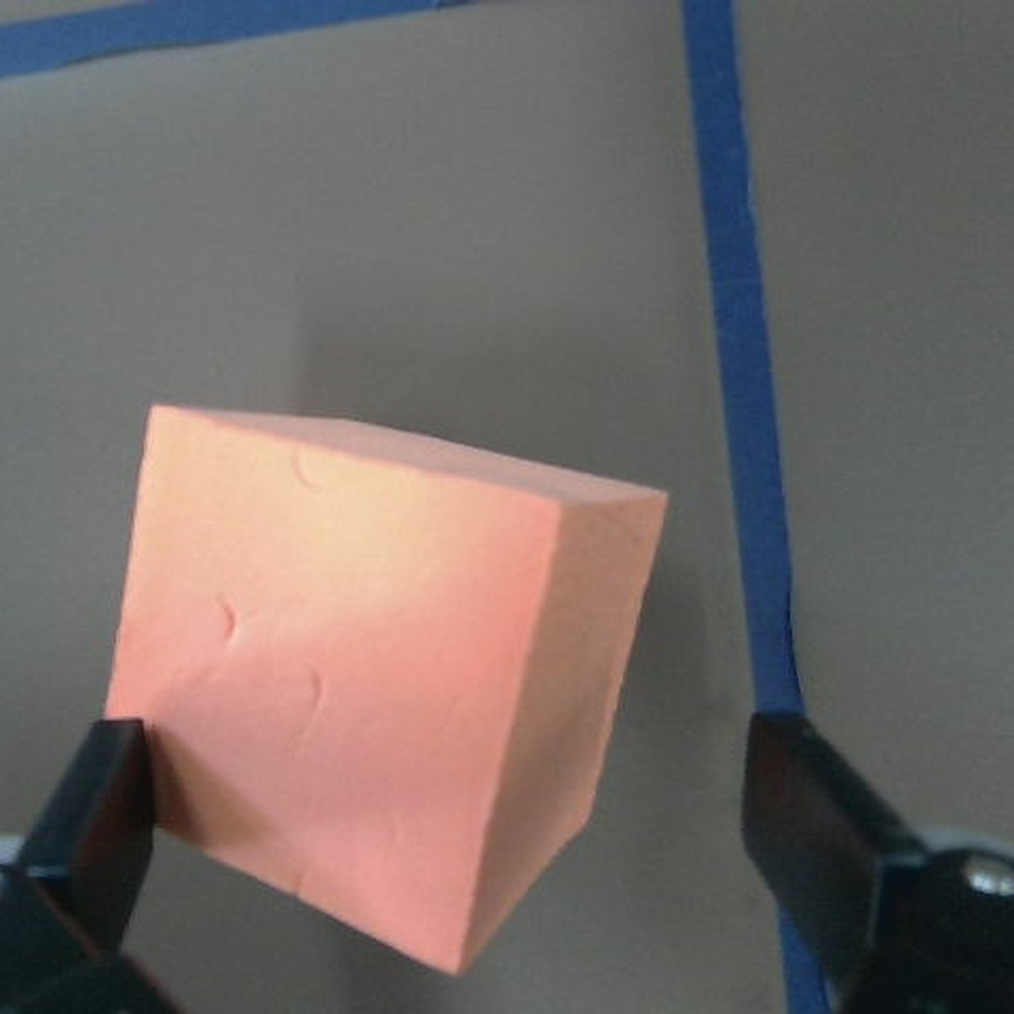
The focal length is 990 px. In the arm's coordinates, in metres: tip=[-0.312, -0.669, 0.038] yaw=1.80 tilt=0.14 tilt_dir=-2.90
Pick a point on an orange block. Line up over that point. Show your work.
Orange block: pixel (381, 706)
Where the gripper would land: (447, 743)
Gap right in the image ≈ -0.010 m
Gap up in the image ≈ 0.015 m
Image right, in the arm's axes = (cos(yaw), sin(yaw)) = (cos(1.80), sin(1.80)) = (-0.227, 0.974)
Image up, in the arm's axes = (-sin(yaw), cos(yaw)) = (-0.974, -0.227)
Move = gap right · image right + gap up · image up = -0.010 · (-0.227, 0.974) + 0.015 · (-0.974, -0.227) = (-0.012, -0.013) m
Target = tip + move = (-0.312, -0.669) + (-0.012, -0.013) = (-0.324, -0.682) m
Length of the move = √((-0.012)² + (-0.013)²) = 0.018 m
Lined up to begin with (within 0.02 m)? 0.018 < 0.02, so yes
